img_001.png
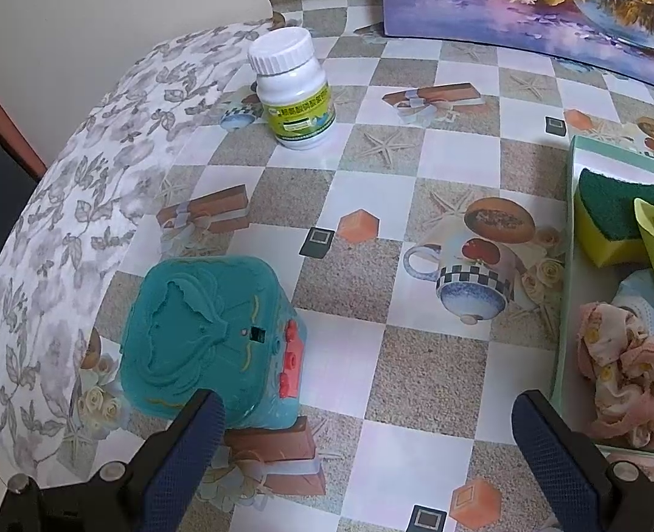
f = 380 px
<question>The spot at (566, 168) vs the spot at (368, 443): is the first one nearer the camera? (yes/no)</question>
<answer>no</answer>
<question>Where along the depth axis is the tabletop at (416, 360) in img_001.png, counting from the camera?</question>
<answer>21.9 cm</answer>
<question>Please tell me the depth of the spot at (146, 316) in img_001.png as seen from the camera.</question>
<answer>17.0 cm</answer>
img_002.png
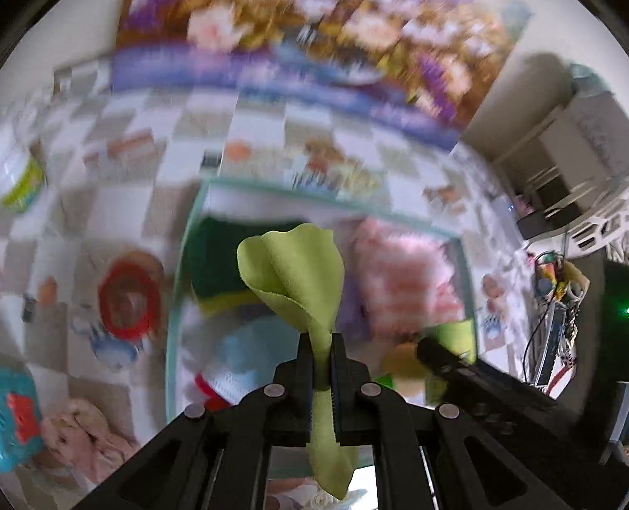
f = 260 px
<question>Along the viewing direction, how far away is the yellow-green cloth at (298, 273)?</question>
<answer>13.3 cm</answer>
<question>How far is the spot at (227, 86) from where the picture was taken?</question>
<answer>28.6 cm</answer>
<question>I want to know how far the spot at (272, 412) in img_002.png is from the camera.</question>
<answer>6.6 cm</answer>
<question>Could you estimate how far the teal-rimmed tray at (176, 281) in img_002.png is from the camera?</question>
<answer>15.7 cm</answer>
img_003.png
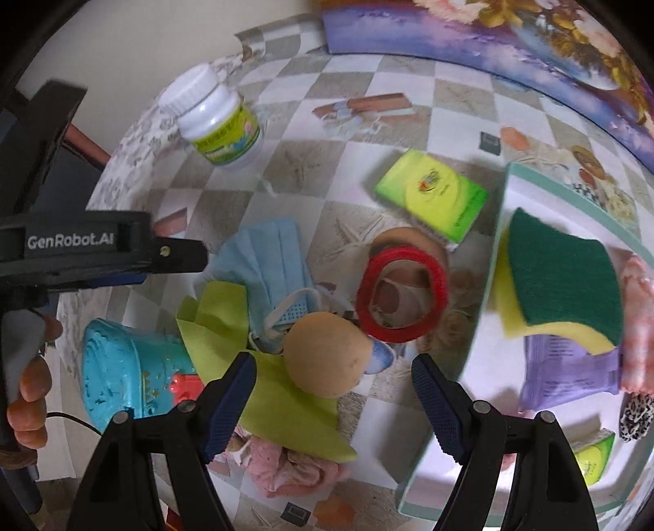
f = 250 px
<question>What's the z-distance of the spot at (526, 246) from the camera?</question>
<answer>10.4 cm</answer>
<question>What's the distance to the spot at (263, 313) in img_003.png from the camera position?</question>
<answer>15.6 cm</answer>
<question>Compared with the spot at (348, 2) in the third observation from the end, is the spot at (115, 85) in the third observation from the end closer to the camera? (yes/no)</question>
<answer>no</answer>
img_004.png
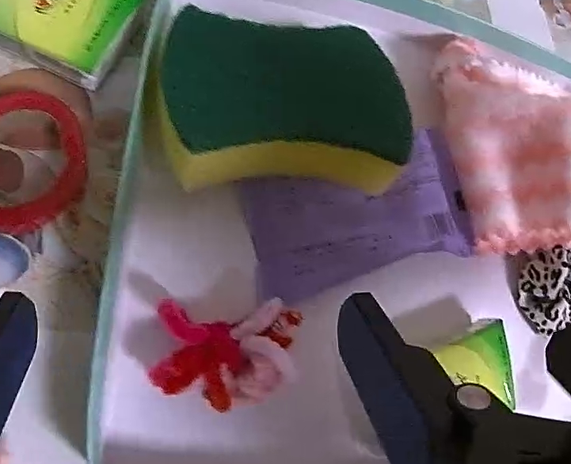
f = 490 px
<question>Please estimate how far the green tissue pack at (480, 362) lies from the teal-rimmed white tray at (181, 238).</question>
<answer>14.1 cm</answer>
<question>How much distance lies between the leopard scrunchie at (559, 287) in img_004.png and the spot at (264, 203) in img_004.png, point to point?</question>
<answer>16.3 cm</answer>
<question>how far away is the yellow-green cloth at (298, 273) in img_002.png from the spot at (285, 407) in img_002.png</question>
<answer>7.4 cm</answer>
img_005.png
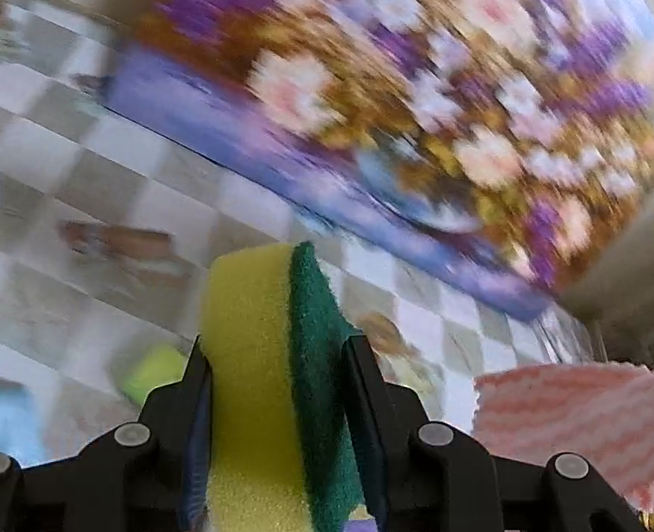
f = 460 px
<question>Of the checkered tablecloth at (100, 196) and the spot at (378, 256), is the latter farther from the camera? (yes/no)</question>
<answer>yes</answer>
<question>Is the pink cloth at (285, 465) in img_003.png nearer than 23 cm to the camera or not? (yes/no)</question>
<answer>yes</answer>
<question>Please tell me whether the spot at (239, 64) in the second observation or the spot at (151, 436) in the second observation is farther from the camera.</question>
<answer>the spot at (239, 64) in the second observation</answer>
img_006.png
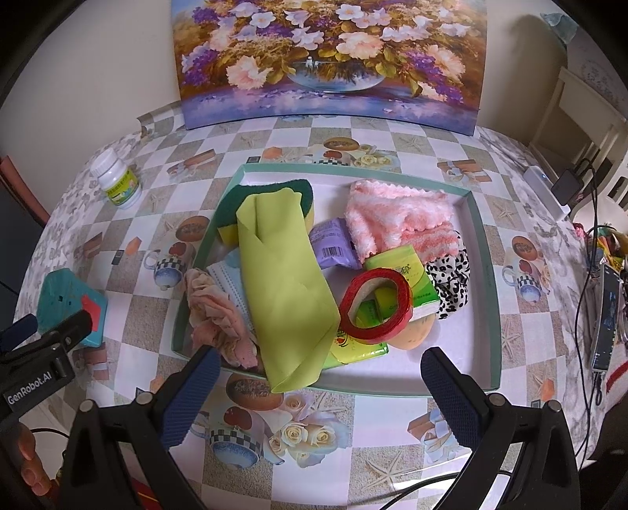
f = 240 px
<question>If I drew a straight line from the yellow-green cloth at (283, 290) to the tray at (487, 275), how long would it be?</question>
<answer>20.5 cm</answer>
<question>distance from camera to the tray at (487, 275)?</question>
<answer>20.7 cm</answer>
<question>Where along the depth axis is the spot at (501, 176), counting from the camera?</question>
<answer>30.3 cm</answer>
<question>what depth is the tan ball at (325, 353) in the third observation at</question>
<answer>13.4 cm</answer>
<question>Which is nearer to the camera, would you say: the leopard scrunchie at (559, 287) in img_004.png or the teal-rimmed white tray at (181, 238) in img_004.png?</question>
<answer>the teal-rimmed white tray</answer>
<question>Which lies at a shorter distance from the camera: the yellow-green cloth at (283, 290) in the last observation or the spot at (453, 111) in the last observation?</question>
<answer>the yellow-green cloth at (283, 290) in the last observation</answer>
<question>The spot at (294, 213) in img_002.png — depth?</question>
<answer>24.2 cm</answer>
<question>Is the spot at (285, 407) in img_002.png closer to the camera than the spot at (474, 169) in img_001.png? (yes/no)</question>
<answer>yes</answer>
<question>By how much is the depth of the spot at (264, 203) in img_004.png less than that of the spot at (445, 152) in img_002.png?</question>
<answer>22.3 cm</answer>
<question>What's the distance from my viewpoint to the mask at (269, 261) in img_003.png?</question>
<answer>15.9 cm</answer>
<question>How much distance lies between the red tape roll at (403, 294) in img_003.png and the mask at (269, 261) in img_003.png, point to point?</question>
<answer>8.8 cm</answer>
